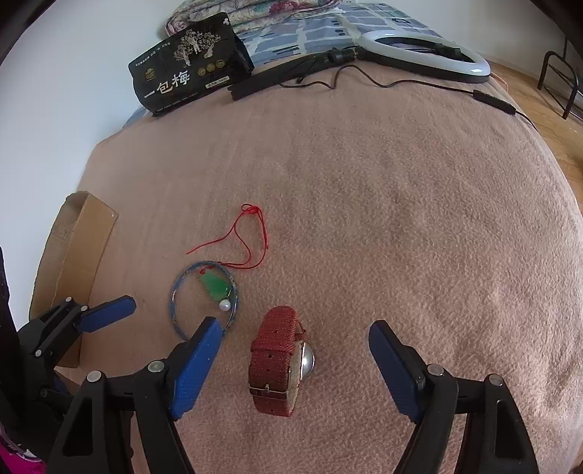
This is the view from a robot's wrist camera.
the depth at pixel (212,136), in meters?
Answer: About 0.288m.
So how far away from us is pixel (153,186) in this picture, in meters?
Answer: Depth: 0.281m.
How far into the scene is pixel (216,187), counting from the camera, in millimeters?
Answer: Somewhere near 235mm.
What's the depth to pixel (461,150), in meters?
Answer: Depth: 0.176m.
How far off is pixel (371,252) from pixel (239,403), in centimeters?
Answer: Just about 14.6cm.
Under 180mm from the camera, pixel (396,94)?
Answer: No
